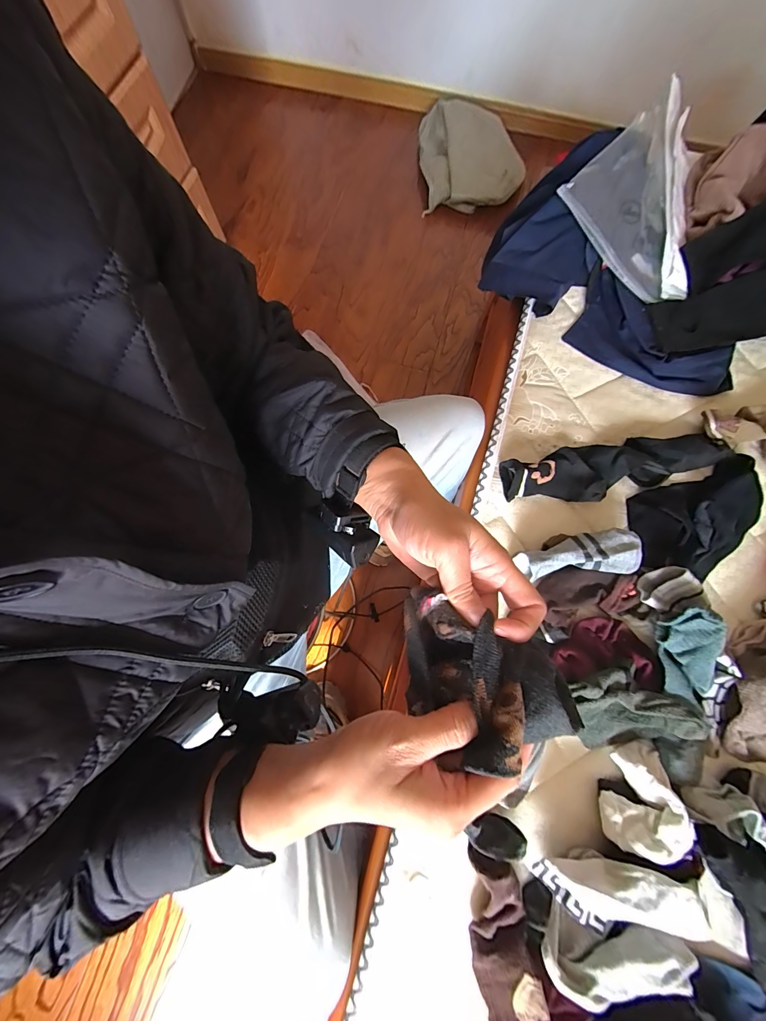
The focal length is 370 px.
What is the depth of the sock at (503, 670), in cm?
21.6
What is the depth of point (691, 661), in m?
0.417
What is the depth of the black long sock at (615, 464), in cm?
54.3
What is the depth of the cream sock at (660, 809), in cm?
42.4
